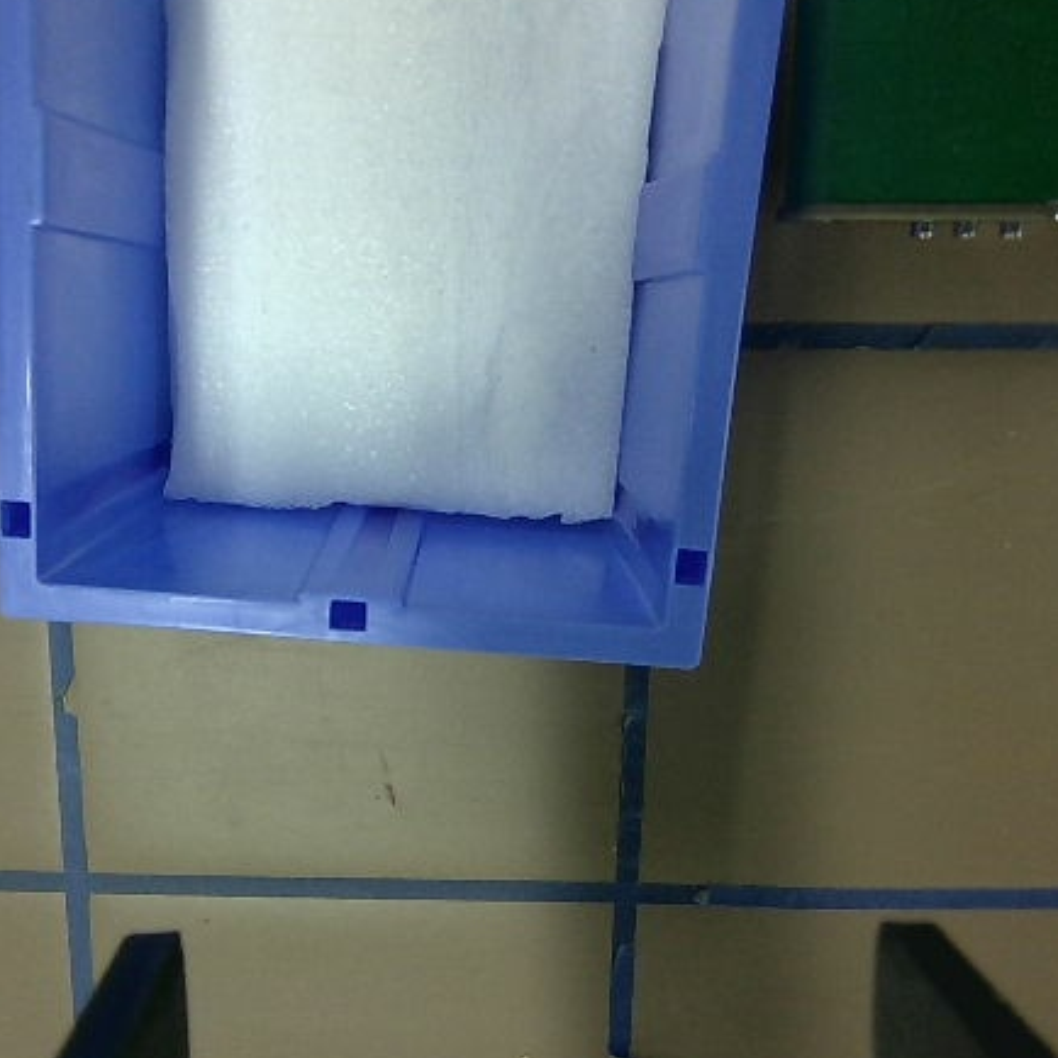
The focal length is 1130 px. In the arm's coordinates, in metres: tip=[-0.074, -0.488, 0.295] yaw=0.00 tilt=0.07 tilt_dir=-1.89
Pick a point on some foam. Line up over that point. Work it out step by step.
Foam: at (408, 145)
Spot straight below the gripper: (493, 653)
Gap right in the picture ≈ -0.024 m
Gap up in the picture ≈ 0.153 m
Picture right, in the arm's axes = (cos(yaw), sin(yaw)) = (cos(0.00), sin(0.00)) = (1.000, 0.000)
Picture up, in the arm's axes = (-sin(yaw), cos(yaw)) = (0.000, 1.000)
Move = gap right × picture right + gap up × picture up = -0.024 × (1.000, 0.000) + 0.153 × (0.000, 1.000) = (-0.024, 0.153) m
Goal = tip + move = (-0.074, -0.488) + (-0.024, 0.153) = (-0.098, -0.335) m
Length of the move = √((-0.024)² + 0.153²) = 0.155 m
Lined up before moving (within 0.02 m)? 0.155 ≥ 0.02, so no
